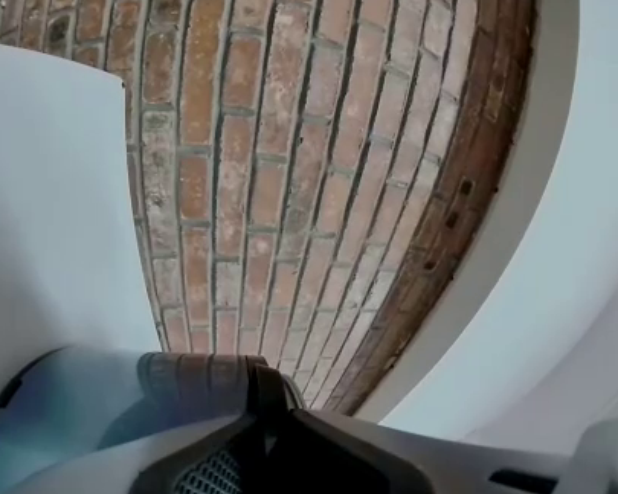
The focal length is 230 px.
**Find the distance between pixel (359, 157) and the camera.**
39.5 cm.

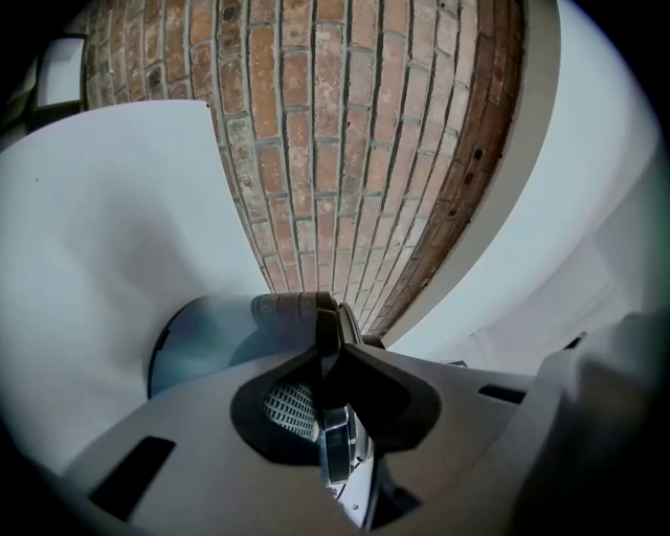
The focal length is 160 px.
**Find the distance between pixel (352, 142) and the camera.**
27.4 cm.

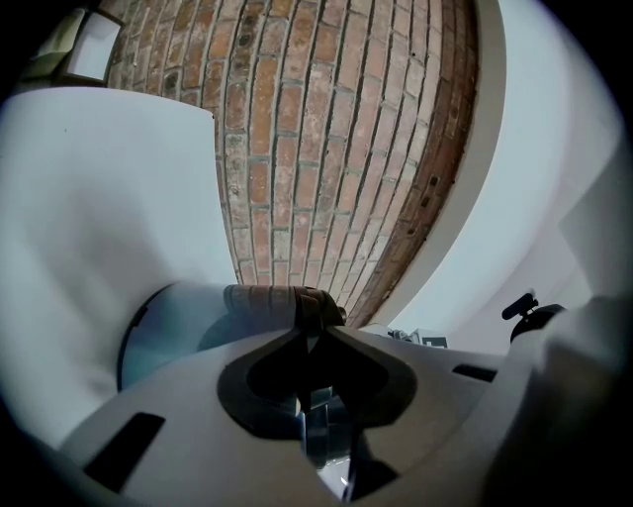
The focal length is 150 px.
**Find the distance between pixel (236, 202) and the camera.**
35.6 cm.

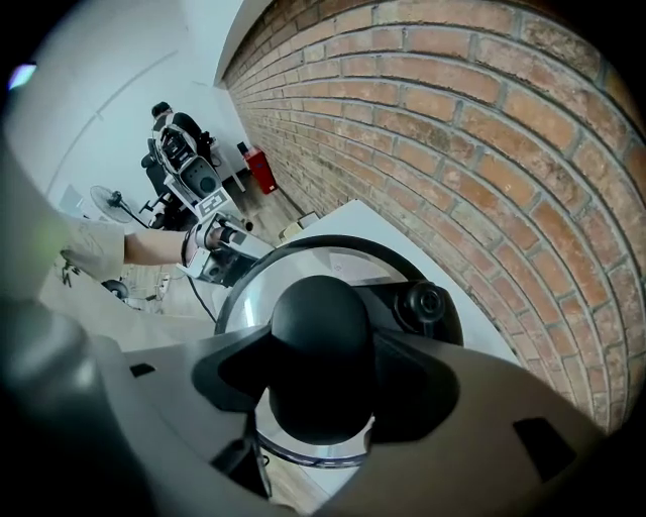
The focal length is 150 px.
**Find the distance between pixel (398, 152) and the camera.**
30.1 cm.

